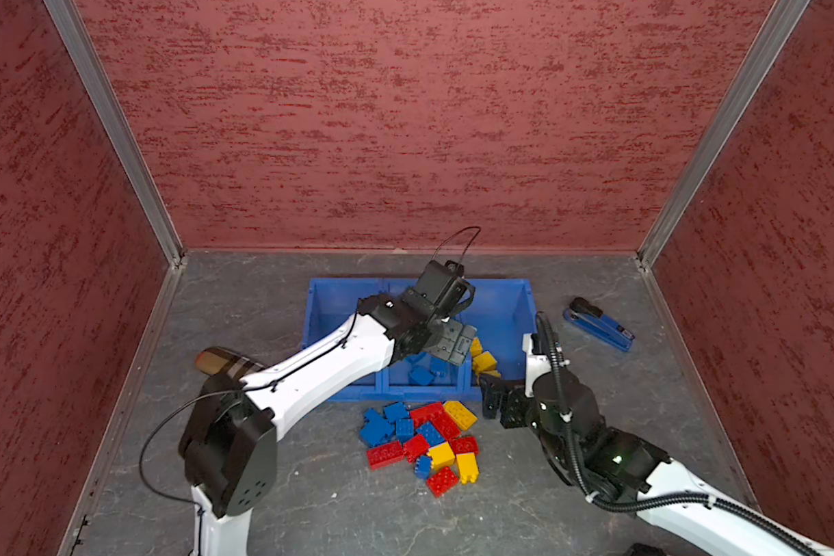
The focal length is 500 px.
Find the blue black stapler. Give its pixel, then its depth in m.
(588, 318), 1.072 m
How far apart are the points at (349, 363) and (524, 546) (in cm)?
50.2
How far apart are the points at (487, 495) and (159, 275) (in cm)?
92.4
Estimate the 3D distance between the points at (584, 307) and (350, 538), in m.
0.663
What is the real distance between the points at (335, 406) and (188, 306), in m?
0.439
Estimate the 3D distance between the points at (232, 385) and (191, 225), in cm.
83.6
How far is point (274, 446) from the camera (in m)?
0.489
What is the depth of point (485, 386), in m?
0.737
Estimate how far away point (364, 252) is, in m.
1.273
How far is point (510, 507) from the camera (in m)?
0.856
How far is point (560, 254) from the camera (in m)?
1.242
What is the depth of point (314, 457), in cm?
91.8
